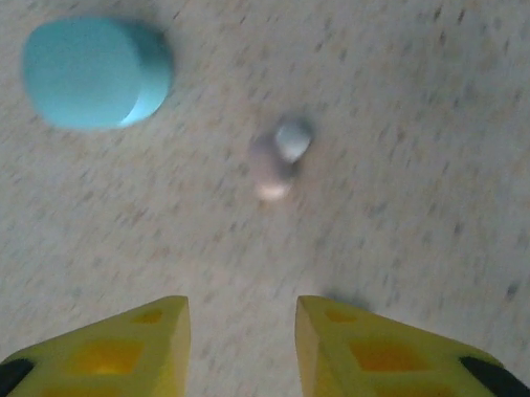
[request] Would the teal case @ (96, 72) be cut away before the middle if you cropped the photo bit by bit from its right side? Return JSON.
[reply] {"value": "no"}
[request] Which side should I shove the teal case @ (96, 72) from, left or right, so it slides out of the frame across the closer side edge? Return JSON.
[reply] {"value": "right"}
